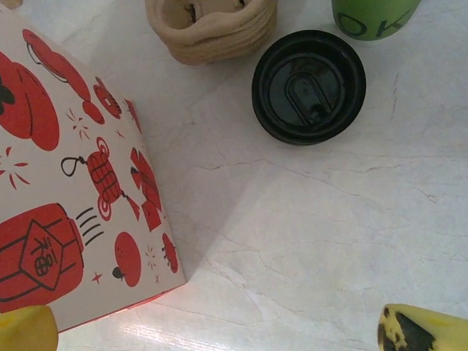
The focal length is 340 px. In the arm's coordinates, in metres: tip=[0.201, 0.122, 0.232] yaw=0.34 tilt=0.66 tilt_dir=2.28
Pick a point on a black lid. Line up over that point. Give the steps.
Black lid: pixel (309, 78)
Spot straight below the gripper: (283, 269)
Error right in the picture ≈ 0.032 m
Error up in the picture ≈ 0.164 m
Picture right, in the arm's axes = (cos(yaw), sin(yaw)) = (cos(0.34), sin(0.34)) = (0.943, 0.333)
Picture up, in the arm's axes = (-sin(yaw), cos(yaw)) = (-0.333, 0.943)
Move = error right × picture right + error up × picture up = 0.032 × (0.943, 0.333) + 0.164 × (-0.333, 0.943) = (-0.024, 0.165) m
New position = tip + move = (0.201, 0.122) + (-0.024, 0.165) = (0.177, 0.287) m
Distance to move = √((-0.024)² + 0.165²) = 0.167 m
Lined up already (within 0.02 m)? 0.167 ≥ 0.02, so no
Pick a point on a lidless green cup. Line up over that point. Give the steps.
Lidless green cup: pixel (366, 14)
Spot straight below the gripper: (283, 269)
Error right in the picture ≈ 0.075 m
Error up in the picture ≈ 0.192 m
Picture right, in the arm's axes = (cos(yaw), sin(yaw)) = (cos(0.34), sin(0.34)) = (0.943, 0.333)
Picture up, in the arm's axes = (-sin(yaw), cos(yaw)) = (-0.333, 0.943)
Move = error right × picture right + error up × picture up = 0.075 × (0.943, 0.333) + 0.192 × (-0.333, 0.943) = (0.007, 0.206) m
New position = tip + move = (0.201, 0.122) + (0.007, 0.206) = (0.208, 0.328) m
Distance to move = √(0.007² + 0.206²) = 0.206 m
Lined up already (within 0.02 m)? 0.206 ≥ 0.02, so no
